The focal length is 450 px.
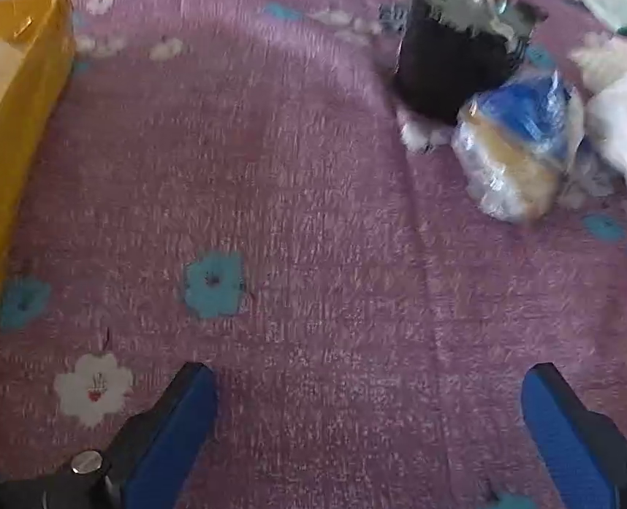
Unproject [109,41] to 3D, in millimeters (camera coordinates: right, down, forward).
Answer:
(-124, -123, 224)

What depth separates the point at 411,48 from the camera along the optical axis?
0.182 metres

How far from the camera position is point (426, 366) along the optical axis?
0.130 metres

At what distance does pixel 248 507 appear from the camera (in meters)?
0.104

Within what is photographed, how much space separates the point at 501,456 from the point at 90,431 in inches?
4.71

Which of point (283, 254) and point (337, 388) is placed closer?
point (337, 388)

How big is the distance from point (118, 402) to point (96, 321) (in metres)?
0.028

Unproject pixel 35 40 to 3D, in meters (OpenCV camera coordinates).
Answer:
(-0.126, -0.091, 0.154)

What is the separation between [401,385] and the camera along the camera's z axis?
0.126m

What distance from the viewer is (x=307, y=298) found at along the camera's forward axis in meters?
0.141

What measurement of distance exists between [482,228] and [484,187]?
0.057 ft

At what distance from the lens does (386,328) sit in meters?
0.136

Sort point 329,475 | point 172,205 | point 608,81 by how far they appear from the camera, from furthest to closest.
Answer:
point 608,81
point 172,205
point 329,475

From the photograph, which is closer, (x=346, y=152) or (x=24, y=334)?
(x=24, y=334)

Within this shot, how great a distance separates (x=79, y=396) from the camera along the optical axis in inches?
4.60

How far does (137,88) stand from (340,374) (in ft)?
0.539

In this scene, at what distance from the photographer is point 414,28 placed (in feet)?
0.575

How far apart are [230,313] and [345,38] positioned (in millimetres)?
170

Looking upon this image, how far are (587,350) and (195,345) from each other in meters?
0.131

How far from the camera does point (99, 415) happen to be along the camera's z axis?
0.115 metres

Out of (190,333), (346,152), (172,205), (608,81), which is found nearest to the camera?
(190,333)

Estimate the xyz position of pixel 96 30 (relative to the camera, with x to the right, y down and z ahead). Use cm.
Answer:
(-13.9, -13.5, 22.9)

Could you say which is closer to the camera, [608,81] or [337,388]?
[337,388]
